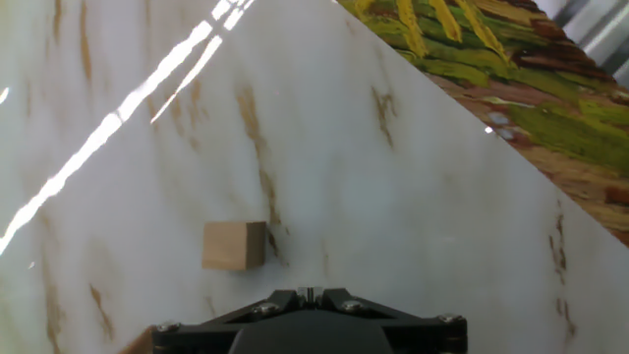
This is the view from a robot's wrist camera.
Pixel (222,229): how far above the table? It's 1 inch up.
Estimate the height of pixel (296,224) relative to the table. Its height is 0 inches.
